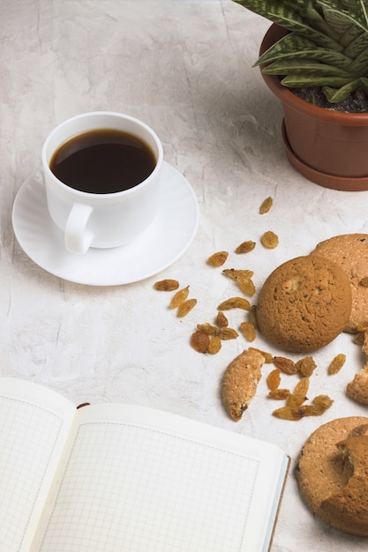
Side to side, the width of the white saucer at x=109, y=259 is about 13 centimetres.
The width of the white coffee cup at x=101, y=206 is 8 centimetres.
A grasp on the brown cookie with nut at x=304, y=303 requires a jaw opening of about 7 centimetres.
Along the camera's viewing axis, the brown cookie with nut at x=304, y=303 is 87 centimetres out.
